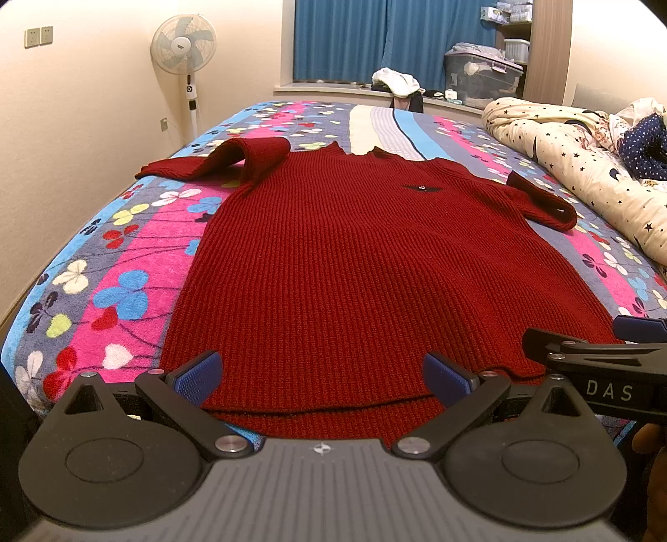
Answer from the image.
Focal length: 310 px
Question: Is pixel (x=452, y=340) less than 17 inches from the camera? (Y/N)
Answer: Y

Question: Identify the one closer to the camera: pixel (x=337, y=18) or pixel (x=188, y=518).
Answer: Pixel (x=188, y=518)

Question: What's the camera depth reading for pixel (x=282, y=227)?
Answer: 14.8 inches

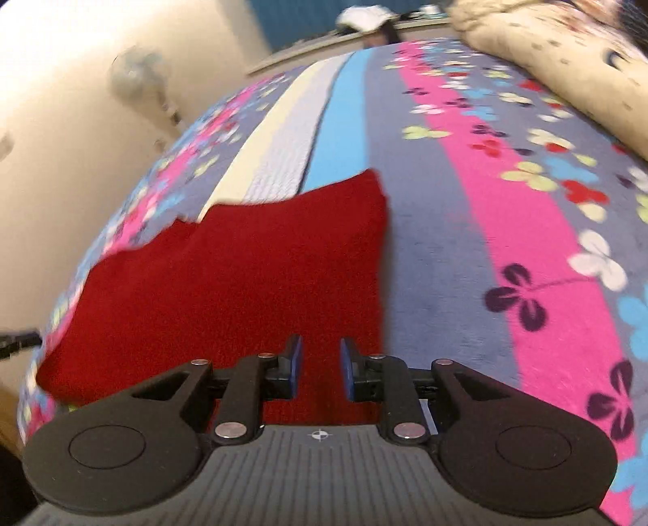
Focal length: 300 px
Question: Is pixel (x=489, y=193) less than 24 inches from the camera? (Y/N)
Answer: Y

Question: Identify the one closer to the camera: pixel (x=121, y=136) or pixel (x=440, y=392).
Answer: Pixel (x=440, y=392)

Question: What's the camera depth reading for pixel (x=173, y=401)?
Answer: 2.5 inches

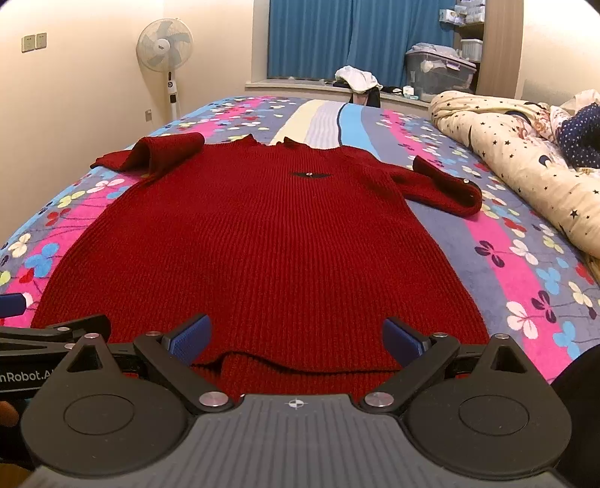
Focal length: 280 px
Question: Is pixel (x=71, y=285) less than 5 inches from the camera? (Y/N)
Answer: N

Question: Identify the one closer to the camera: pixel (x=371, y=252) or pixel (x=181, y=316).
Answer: Pixel (x=181, y=316)

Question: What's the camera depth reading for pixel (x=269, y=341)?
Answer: 8.8 inches

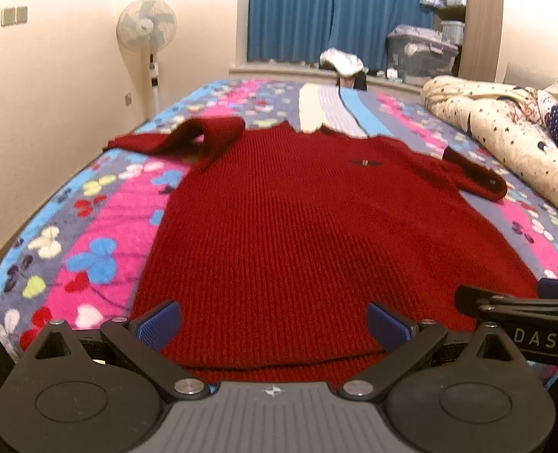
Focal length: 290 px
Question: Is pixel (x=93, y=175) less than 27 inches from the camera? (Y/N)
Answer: Y

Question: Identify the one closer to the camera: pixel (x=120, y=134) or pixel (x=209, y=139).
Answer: Pixel (x=209, y=139)

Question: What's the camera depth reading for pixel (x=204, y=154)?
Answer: 19.5 inches

